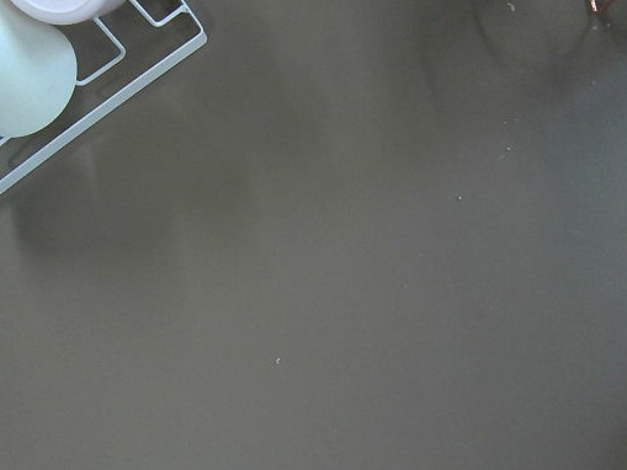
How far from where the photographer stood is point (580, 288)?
409 mm

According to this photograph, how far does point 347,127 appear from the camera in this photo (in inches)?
17.11

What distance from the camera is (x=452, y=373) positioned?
407mm

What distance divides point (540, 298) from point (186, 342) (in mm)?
256

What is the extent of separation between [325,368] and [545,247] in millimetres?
178

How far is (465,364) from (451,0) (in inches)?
10.73

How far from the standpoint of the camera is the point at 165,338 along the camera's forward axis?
0.422 meters

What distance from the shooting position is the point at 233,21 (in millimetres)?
452

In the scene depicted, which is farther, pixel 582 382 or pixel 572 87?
pixel 572 87

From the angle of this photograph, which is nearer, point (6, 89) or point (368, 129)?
point (6, 89)

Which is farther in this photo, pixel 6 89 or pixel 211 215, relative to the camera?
pixel 211 215

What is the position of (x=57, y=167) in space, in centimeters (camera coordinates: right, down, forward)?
(-20.2, -5.3, 44.6)

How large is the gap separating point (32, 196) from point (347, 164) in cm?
24.9

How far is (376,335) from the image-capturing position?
413mm

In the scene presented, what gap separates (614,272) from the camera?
40.9 centimetres

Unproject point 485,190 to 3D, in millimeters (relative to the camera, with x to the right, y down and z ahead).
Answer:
(125, -33, 422)

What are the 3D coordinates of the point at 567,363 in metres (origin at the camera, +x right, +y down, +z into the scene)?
(0.176, 0.089, 0.403)

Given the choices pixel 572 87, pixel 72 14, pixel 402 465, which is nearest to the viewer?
pixel 72 14

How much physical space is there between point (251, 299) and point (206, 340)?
4.5cm

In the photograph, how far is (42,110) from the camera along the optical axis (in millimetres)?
349

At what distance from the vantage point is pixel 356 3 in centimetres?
44.7

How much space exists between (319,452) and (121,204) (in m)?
0.237

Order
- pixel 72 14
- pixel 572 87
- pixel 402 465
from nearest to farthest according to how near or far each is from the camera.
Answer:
pixel 72 14, pixel 402 465, pixel 572 87
